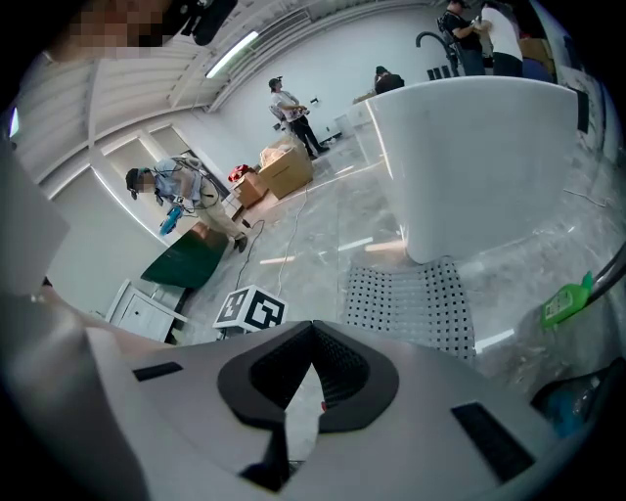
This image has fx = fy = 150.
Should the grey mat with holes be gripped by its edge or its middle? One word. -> Edge
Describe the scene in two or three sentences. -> A wide fisheye view shows a large, bright room with a shiny grey floor, seen from just behind a dark gripper. A big white tub-like fixture stands on the right with a grey perforated mat beside it, and a cube with black-and-white markers sits on the floor. Several people are standing or working in the background near some boxes.
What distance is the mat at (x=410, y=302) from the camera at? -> 46 centimeters or so.
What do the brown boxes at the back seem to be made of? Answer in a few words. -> Brown cardboard
